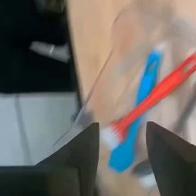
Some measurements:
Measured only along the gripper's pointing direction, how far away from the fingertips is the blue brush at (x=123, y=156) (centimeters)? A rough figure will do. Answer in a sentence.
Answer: In the pointing direction, the distance still to close between the jaws and the blue brush at (x=123, y=156) is 16cm.
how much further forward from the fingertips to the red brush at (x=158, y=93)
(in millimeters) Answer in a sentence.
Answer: In the gripper's forward direction, the gap from the tips to the red brush at (x=158, y=93) measures 157mm.
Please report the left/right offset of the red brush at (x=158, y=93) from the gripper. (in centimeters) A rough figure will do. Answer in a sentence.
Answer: The lateral move that lines the hand up with the red brush at (x=158, y=93) is 7cm right.
